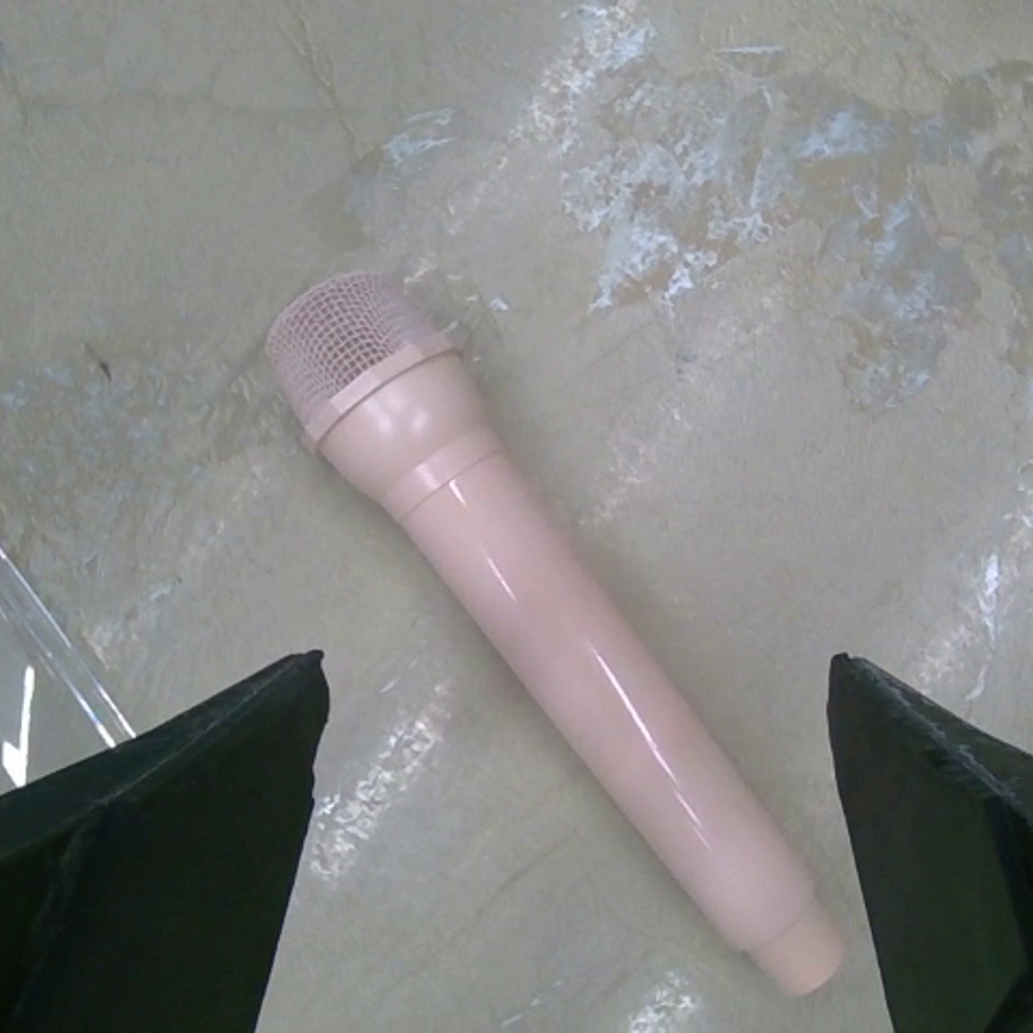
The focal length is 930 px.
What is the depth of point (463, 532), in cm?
24.5
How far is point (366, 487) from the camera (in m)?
0.25
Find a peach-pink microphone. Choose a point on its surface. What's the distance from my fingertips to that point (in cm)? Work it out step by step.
Where the fingertips would meet: pixel (575, 677), depth ≈ 14.8 cm
Peach-pink microphone: pixel (379, 388), depth ≈ 23.4 cm
Forward = object depth - fingertip depth = 23.4 - 14.8 = 8.6 cm
Right of the fingertips ≈ -5.4 cm
Down from the fingertips ≈ -5.9 cm
Distance = √(forward² + right² + down²) = √(8.6² + (-5.4)² + (-5.9)²) = 11.7 cm
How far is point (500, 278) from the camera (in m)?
0.28
